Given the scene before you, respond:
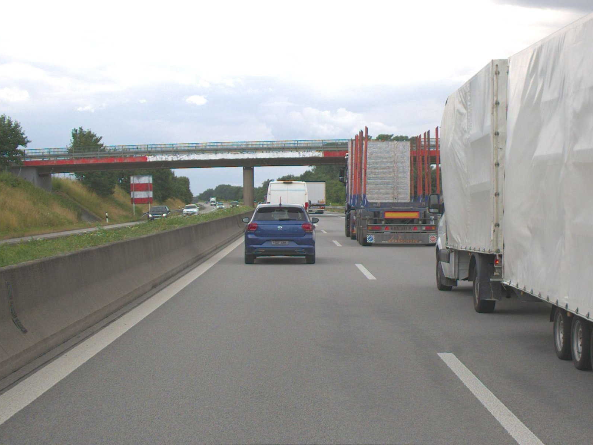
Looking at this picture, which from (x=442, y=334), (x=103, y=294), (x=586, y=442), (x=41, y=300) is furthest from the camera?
(x=103, y=294)

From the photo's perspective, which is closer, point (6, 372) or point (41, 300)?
point (6, 372)

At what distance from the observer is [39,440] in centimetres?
811

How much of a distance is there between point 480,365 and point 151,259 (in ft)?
35.6

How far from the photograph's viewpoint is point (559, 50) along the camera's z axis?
1185cm

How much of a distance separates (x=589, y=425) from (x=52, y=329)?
605 cm

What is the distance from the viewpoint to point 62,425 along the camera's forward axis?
343 inches

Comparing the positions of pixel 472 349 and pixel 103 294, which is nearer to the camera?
pixel 472 349

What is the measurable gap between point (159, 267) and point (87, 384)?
11.9 meters

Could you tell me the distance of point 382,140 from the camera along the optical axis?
50.4 metres

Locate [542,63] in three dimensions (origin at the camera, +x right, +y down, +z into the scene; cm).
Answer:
(248, -159, 1278)

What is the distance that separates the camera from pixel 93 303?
1533cm

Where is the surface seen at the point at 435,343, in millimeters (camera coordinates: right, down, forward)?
(1497, 1298, 13693)

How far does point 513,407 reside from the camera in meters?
9.40

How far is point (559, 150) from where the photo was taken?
1182 centimetres

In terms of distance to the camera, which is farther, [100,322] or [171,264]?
[171,264]

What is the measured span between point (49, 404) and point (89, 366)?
2.11 m

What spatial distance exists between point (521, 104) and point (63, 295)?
561 centimetres

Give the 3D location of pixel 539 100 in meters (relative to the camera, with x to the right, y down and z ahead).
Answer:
(2.44, -1.22, 12.75)

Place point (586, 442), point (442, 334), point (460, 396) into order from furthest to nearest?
point (442, 334) > point (460, 396) > point (586, 442)

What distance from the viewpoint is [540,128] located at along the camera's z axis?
12.3m

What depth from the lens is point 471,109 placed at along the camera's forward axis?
1798cm

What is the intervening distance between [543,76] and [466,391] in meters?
3.75
